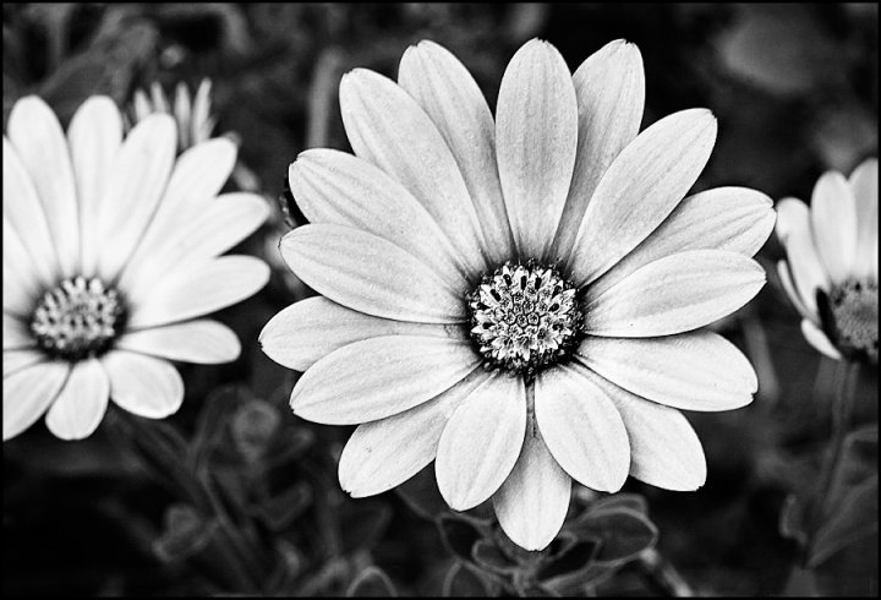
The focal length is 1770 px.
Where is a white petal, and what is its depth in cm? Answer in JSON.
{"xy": [461, 134], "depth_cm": 21.9}
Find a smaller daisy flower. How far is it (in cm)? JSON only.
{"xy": [833, 263], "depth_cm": 25.7}
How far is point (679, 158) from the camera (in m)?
0.213
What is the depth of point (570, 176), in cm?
22.0
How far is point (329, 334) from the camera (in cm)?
21.4
